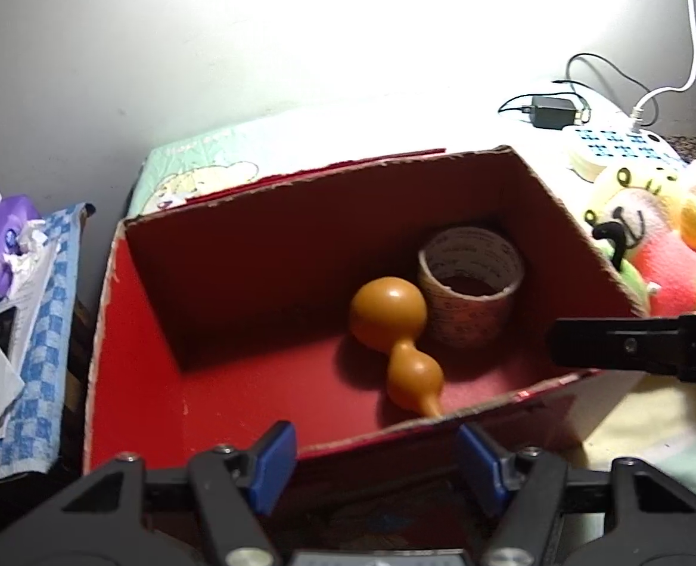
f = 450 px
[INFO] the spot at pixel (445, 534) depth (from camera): 21 cm
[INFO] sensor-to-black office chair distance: not in this picture
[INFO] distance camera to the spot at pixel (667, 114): 77 cm
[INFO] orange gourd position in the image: (398, 338)
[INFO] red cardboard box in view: yes
